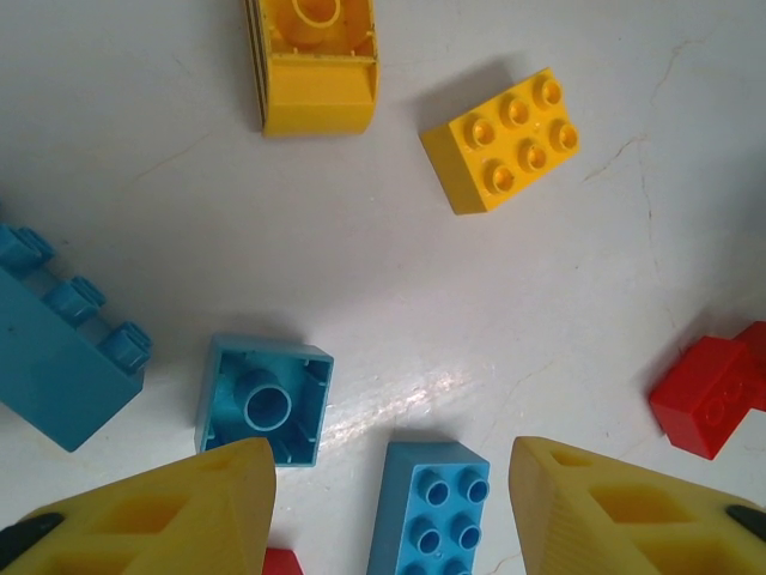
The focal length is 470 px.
Question: Would cropping away the left half of the photo leave the long blue brick @ column 61, row 346 in it?
[A] yes [B] no
Answer: B

Question: Ranking the objects by how close they appear to the image's bottom edge, closest first, does the light blue brick @ column 429, row 509 rank above the upturned blue brick @ column 262, row 400?
[A] yes [B] no
Answer: A

Question: If someone denied that the long blue brick @ column 61, row 346 is farther from the camera than the light blue brick @ column 429, row 509, would they be wrong or right?
[A] wrong [B] right
Answer: B

Question: Suppose the long blue brick @ column 61, row 346 stays put and the upturned blue brick @ column 262, row 400 gets nudged away from it. Seen from the camera, does the upturned blue brick @ column 262, row 400 slide left or right?
[A] left [B] right
Answer: B

Question: To slide the upturned blue brick @ column 262, row 400 toward the centre of the photo, which side of it should you push on, right or left?
[A] left [B] right
Answer: A

Question: After applying np.flipud to the image, which would appear higher, the light blue brick @ column 429, row 509 or the upturned blue brick @ column 262, row 400?
[A] the upturned blue brick [B] the light blue brick
Answer: B

